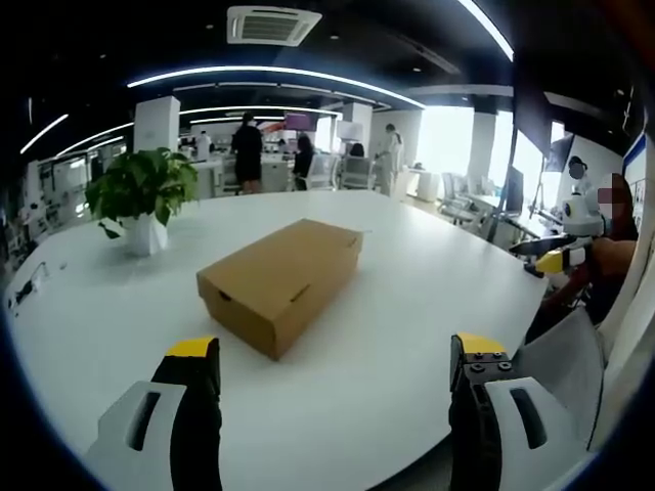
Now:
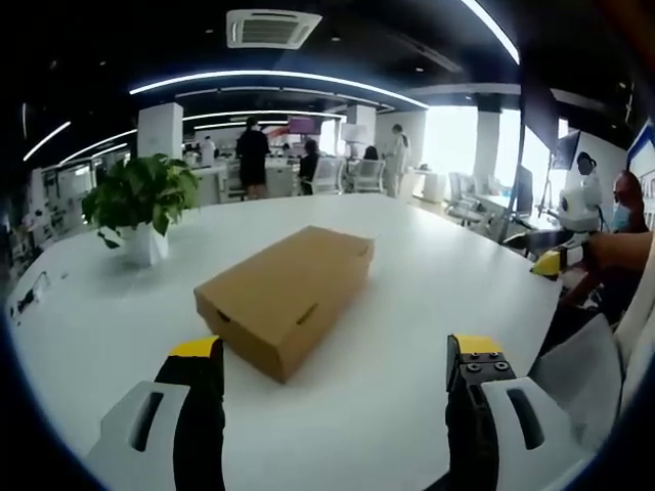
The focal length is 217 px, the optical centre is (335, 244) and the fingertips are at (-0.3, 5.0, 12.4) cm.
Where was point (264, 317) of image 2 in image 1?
[262, 295]
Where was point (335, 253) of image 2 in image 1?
[327, 243]
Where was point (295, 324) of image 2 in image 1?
[289, 302]
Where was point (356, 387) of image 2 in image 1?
[346, 365]
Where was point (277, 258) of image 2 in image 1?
[274, 246]
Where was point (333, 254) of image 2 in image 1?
[325, 243]
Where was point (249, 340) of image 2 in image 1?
[247, 317]
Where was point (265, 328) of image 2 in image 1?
[262, 305]
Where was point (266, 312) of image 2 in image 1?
[263, 291]
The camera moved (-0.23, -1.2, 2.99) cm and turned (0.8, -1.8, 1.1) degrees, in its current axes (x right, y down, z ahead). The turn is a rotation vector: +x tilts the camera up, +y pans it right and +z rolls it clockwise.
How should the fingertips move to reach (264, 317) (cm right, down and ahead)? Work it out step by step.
Match in image 1: (262, 295)
Lens distortion: too large to triangulate
Estimated depth ≈ 22.2 cm
Right of the camera ≈ -7.8 cm
Down from the camera ≈ 8.1 cm
From the fingertips = (right, down, depth) − fingertips = (-7.8, 8.1, 22.2) − (-0.3, 5.0, 12.4) = (-7.5, 3.1, 9.8) cm
If I closed now, would that point be between the fingertips? no
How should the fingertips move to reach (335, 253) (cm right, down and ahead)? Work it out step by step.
Match in image 1: (327, 243)
Lens distortion: small
Without the rotation = (327, 243) rotated by (-0.8, 1.8, -1.1) degrees = (334, 246)
Parallax in y = 246 − 253 = -7 px, too small to triangulate
Estimated depth ≈ 37.4 cm
Right of the camera = (x − centre x) × depth ÷ focal length = (335 − 335) × 37.4 ÷ 217 = 0.0 cm
Down from the camera = (y − centre y) × depth ÷ focal length = (253 − 244) × 37.4 ÷ 217 = 1.6 cm
From the fingertips = (right, down, depth) − fingertips = (0.0, 1.6, 37.4) − (-0.3, 5.0, 12.4) = (0.3, -3.4, 25.0) cm
If I closed now, would that point be between the fingertips? no
